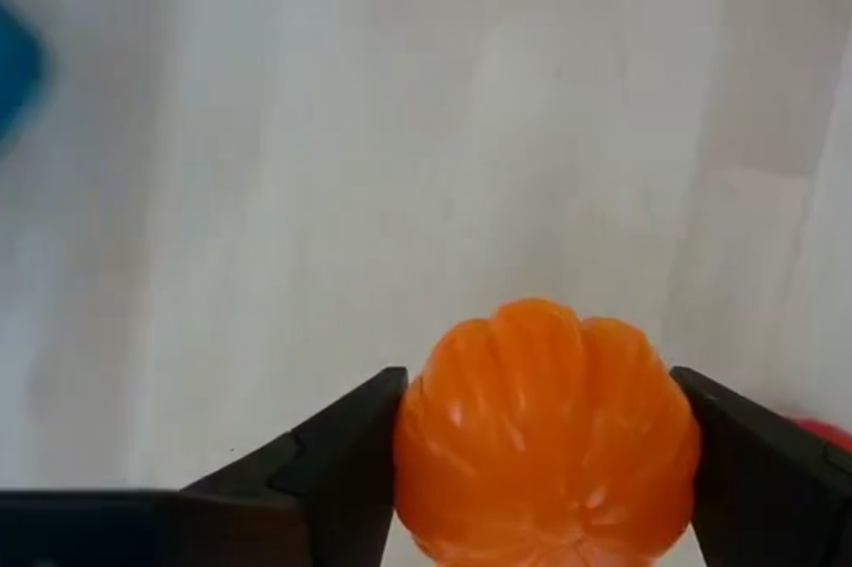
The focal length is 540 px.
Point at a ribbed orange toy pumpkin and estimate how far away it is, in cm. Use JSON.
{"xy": [547, 433], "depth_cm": 7.5}
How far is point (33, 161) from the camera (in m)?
0.248
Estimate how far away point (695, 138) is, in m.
0.213
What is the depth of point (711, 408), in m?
0.085
